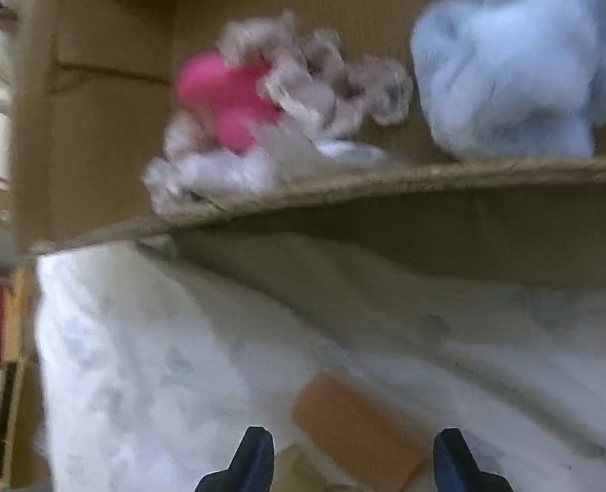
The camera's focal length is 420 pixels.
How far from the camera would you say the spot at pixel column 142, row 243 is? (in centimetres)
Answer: 23.1 cm
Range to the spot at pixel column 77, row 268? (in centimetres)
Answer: 28.0 cm
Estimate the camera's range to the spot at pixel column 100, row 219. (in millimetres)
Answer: 198 mm
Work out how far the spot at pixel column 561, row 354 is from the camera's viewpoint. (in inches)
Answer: 4.1 in
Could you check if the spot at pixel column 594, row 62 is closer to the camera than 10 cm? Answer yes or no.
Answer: yes
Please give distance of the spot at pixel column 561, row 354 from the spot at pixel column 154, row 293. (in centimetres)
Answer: 19.7 cm
